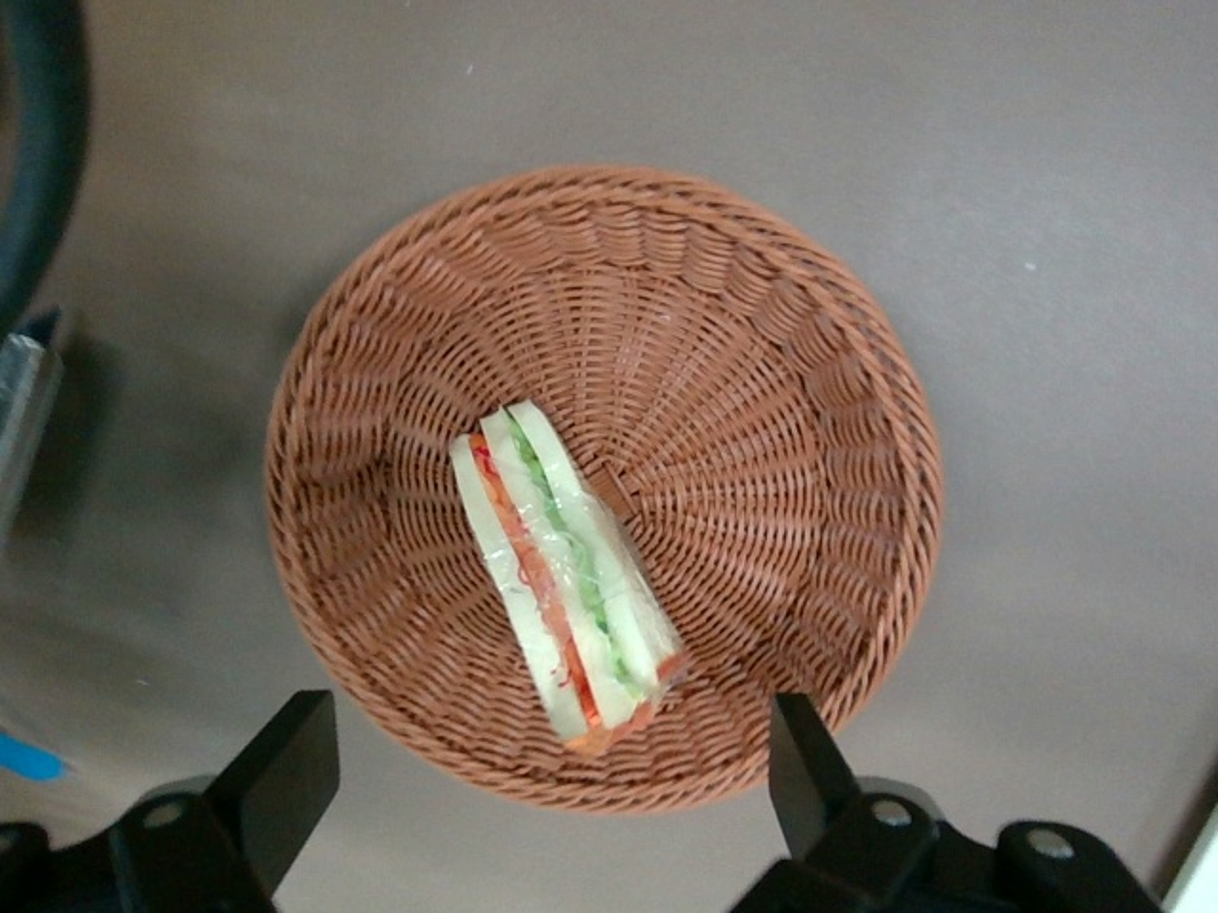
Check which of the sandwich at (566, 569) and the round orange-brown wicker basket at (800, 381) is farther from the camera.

the round orange-brown wicker basket

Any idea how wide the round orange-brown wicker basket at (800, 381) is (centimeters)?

28.9 centimeters

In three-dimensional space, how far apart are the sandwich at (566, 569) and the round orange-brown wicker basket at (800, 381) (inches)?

5.6 inches

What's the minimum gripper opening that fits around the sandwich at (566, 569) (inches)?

2.1 inches

